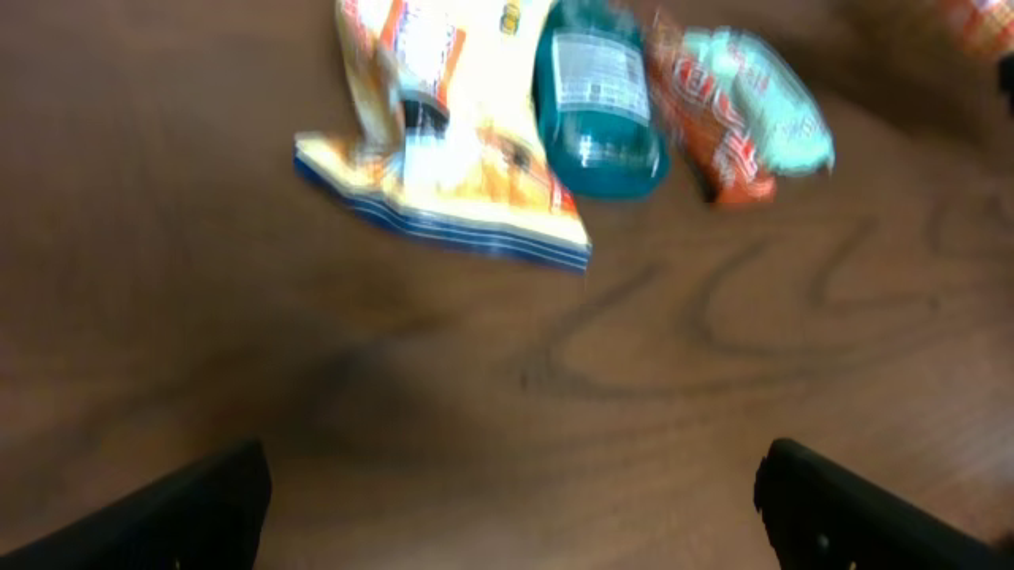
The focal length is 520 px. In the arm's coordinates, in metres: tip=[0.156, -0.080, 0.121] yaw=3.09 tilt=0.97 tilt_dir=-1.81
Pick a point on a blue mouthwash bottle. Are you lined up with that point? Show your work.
Blue mouthwash bottle: pixel (604, 144)
Spot straight below the gripper: (418, 515)
Error right in the image: about 0.079 m
Error up in the image: about 0.186 m
Image right, in the arm's axes = (cos(yaw), sin(yaw)) = (cos(3.09), sin(3.09)) = (-0.999, 0.052)
Image up, in the arm's axes = (-sin(yaw), cos(yaw)) = (-0.052, -0.999)
Move = error right * image right + error up * image up = 0.079 * (-0.999, 0.052) + 0.186 * (-0.052, -0.999) = (-0.089, -0.182) m
Target = tip + move = (0.156, -0.080) + (-0.089, -0.182) = (0.067, -0.262) m
Distance to move = sqrt((-0.089)^2 + (-0.182)^2) = 0.203 m
Lined up (within 0.02 m)? 0.203 >= 0.02, so no
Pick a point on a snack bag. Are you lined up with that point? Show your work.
Snack bag: pixel (702, 117)
Spot straight below the gripper: (418, 515)
Error right in the image: about 0.161 m
Error up in the image: about 0.244 m
Image right, in the arm's axes = (cos(yaw), sin(yaw)) = (cos(3.09), sin(3.09)) = (-0.999, 0.052)
Image up, in the arm's axes = (-sin(yaw), cos(yaw)) = (-0.052, -0.999)
Move = error right * image right + error up * image up = 0.161 * (-0.999, 0.052) + 0.244 * (-0.052, -0.999) = (-0.174, -0.235) m
Target = tip + move = (0.156, -0.080) + (-0.174, -0.235) = (-0.018, -0.315) m
Distance to move = sqrt((-0.174)^2 + (-0.235)^2) = 0.292 m
Lined up (within 0.02 m)? 0.292 >= 0.02, so no
